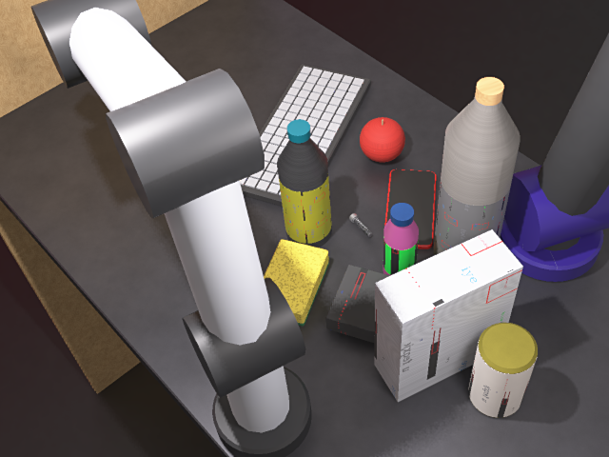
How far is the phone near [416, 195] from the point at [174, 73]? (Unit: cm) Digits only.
57.0
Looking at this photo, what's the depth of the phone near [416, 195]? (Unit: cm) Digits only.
118.5
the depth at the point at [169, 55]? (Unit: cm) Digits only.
143.9
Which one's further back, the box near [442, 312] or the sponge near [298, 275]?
sponge
